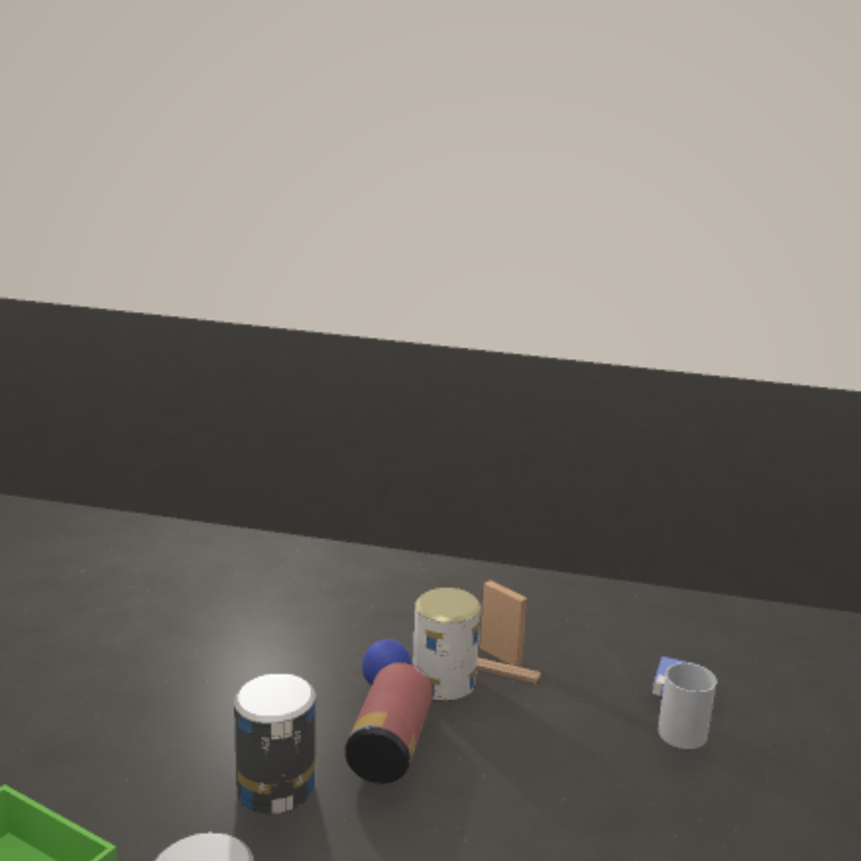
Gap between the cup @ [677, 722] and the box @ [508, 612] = 185 mm
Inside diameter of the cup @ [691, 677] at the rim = 52 mm
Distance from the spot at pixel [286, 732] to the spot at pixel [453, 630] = 234 mm
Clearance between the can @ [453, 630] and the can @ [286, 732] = 169 mm
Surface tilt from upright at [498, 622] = 0 deg
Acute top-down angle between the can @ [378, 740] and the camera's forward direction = 11 deg
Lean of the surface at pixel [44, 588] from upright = 90 deg
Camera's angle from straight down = 70 deg
